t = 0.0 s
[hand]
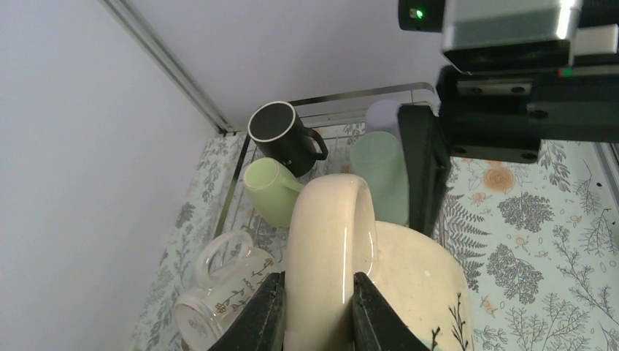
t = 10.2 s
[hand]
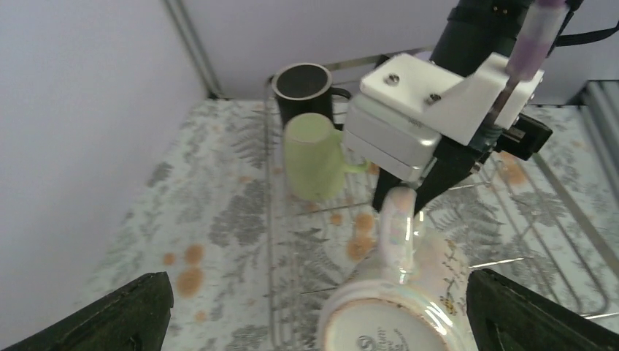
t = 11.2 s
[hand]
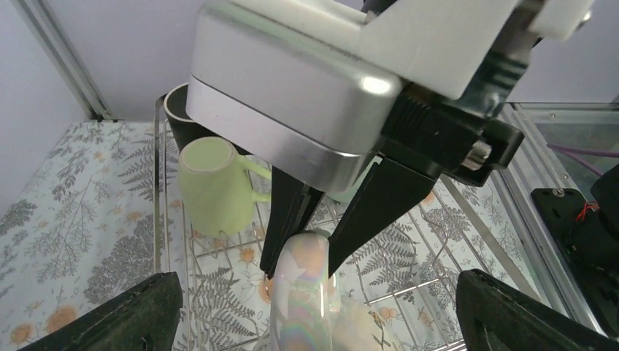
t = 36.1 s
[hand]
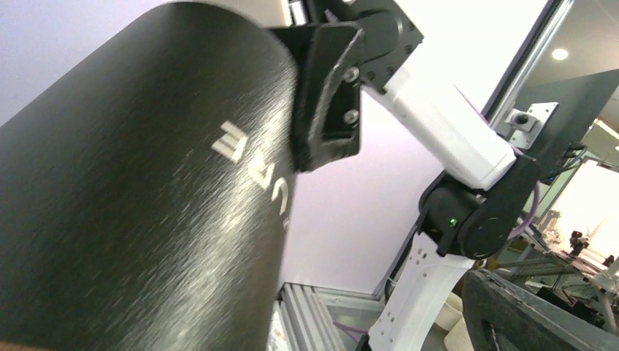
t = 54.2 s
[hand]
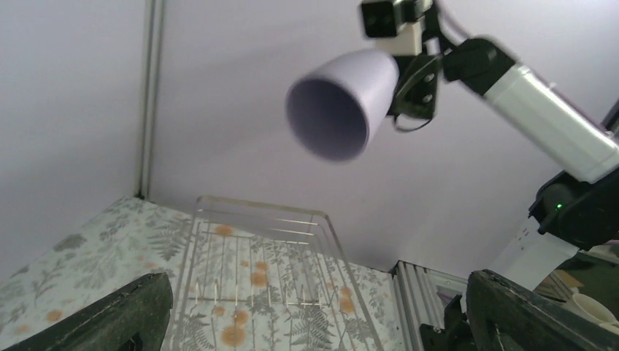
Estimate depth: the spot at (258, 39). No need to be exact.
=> Roughly 69cm.
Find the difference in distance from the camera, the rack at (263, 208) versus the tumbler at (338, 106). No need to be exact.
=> The gap is 56cm.
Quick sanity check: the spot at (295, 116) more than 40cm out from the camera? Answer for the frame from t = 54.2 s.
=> No
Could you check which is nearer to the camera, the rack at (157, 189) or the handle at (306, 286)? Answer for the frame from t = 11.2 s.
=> The nearer one is the handle.
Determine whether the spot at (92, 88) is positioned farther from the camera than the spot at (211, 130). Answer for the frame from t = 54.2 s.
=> No
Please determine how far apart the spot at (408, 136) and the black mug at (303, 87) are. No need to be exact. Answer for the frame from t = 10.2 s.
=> Approximately 33cm.
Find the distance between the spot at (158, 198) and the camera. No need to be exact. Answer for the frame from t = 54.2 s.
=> Depth: 87cm.
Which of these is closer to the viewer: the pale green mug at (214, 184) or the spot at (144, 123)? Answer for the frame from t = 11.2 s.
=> The pale green mug at (214, 184) is in front.
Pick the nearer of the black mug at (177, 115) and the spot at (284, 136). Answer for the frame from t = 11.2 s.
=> I'd say the spot at (284, 136).
